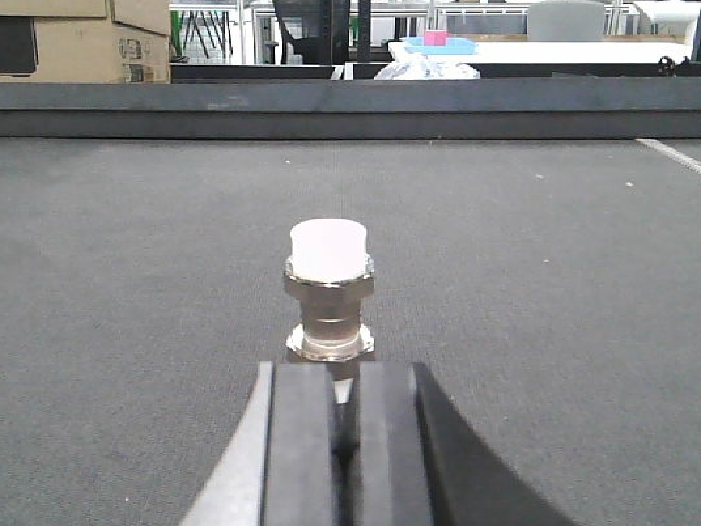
Give me the range from the camera to the white table located at (x=552, y=50).
Answer:
222.6cm
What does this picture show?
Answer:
A metal fitting with a white cap stands on a dark grey surface just beyond a gripper's fingers, with cardboard boxes and a cluttered white table in the background.
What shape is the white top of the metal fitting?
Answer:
Cylindrical
From the camera's viewpoint, is the spot at (x=322, y=292) closer in than the spot at (x=124, y=250)? (Y/N)
Answer:
Y
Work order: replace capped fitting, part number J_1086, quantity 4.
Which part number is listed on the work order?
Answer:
The part number listed is J_1086.
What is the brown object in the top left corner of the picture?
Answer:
A cardboard box
